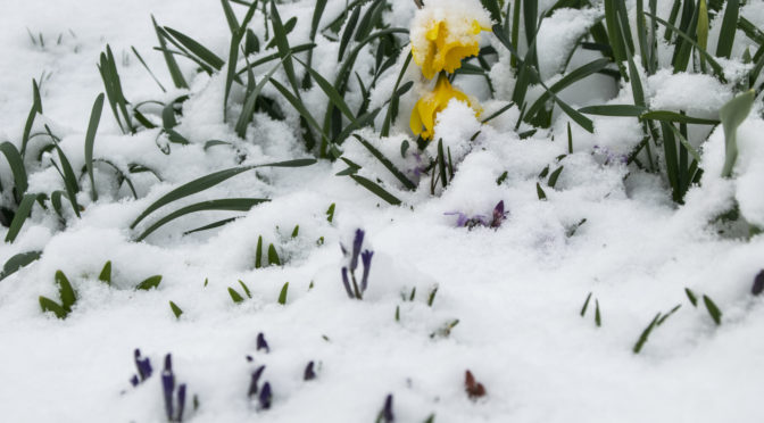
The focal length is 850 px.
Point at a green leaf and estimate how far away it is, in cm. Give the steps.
Location: (212, 182)
Opposite edges: (130, 225), (314, 159)
Span in the image = sqrt((314 - 130)^2 + (225 - 159)^2) = 195 px
Actual span: about 20.0 cm
Depth = focal length * actual span / span in the image = 850 * 20.0 / 195 = 87.2 cm
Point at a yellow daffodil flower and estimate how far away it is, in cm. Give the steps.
Location: (436, 107)
Opposite edges: (412, 130), (456, 89)
Span in the image = sqrt((456 - 412)^2 + (130 - 89)^2) = 60 px
Actual span: about 6.1 cm
Depth = focal length * actual span / span in the image = 850 * 6.1 / 60 = 86.4 cm
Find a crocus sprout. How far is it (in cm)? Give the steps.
Location: (354, 265)
Opposite edges: (355, 298), (359, 229)
Span in the image = sqrt((359 - 355)^2 + (298 - 229)^2) = 69 px
Actual span: about 5.4 cm
Depth = focal length * actual span / span in the image = 850 * 5.4 / 69 = 66.5 cm
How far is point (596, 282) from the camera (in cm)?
70.4
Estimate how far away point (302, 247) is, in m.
0.806
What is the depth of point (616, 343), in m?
0.632
